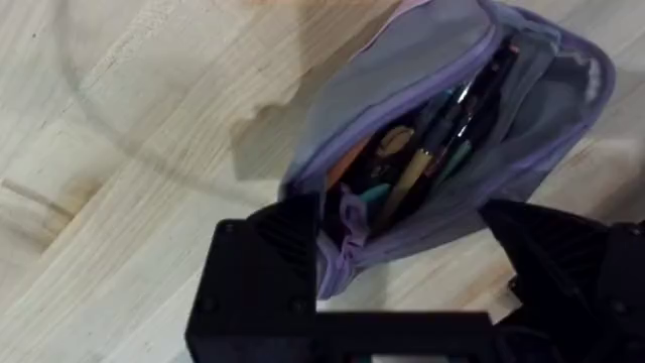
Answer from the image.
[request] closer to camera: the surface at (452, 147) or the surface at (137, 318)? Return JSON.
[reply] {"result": "surface at (452, 147)"}
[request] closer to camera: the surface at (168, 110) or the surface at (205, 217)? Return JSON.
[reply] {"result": "surface at (168, 110)"}
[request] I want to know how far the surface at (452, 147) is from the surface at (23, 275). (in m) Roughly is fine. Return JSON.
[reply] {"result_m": 0.32}
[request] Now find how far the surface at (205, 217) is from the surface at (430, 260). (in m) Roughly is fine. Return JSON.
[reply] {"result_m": 0.19}
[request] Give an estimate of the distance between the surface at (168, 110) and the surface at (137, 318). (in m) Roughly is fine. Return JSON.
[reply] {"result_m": 0.18}
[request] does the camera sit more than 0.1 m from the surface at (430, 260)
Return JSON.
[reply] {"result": true}
